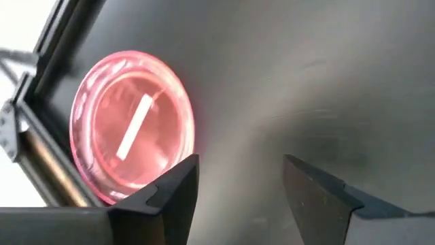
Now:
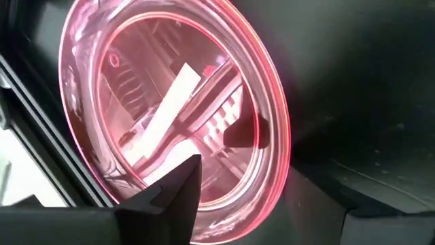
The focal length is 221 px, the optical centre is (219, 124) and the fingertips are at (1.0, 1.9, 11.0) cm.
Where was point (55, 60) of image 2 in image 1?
[64, 111]
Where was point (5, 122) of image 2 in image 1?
[15, 157]
